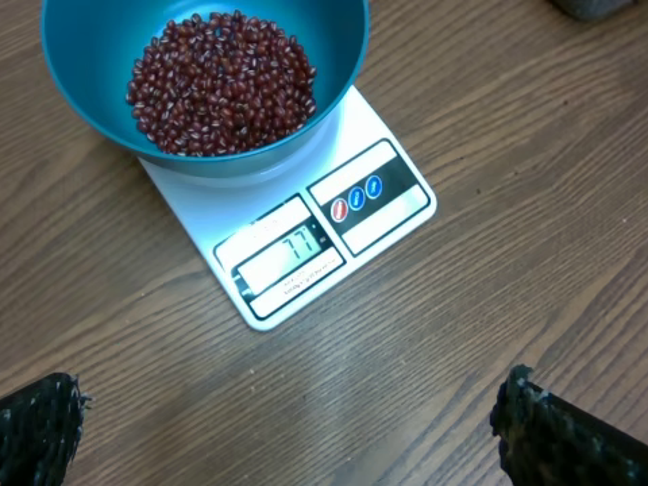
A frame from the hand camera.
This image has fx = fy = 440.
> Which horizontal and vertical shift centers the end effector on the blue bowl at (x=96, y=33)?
11.5cm to the left, then 7.1cm up.
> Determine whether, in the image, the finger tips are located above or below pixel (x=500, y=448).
Above.
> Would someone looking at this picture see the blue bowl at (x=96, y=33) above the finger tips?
Yes.
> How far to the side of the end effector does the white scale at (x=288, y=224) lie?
0.4cm to the left.
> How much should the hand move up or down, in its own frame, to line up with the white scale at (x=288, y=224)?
4.1cm down.
